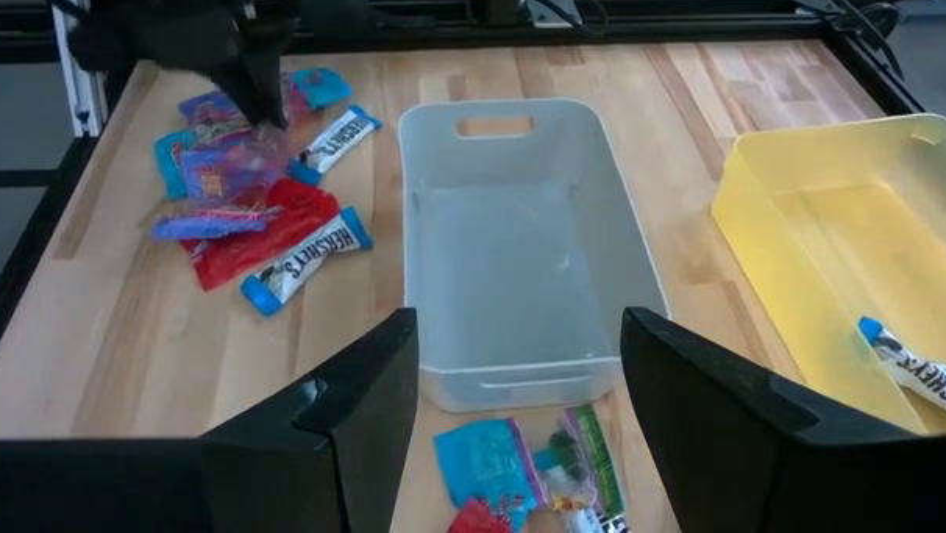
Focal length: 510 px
Which horizontal direction in the camera image points from the blue packet near (x=483, y=454) toward the red candy packet near (x=227, y=257): left or right?
Left
If the image is given a quarter turn clockwise, would the blue packet near (x=483, y=454) end up below or above the red candy packet near (x=227, y=257)?
Below
Does the right half of the photo contain less or more of the yellow bin near (x=851, y=202) than the left half?
More
In image coordinates where y increases downward, which object has the bigger y value: the red candy packet near (x=227, y=257) or the blue packet near (x=483, y=454)?
The blue packet
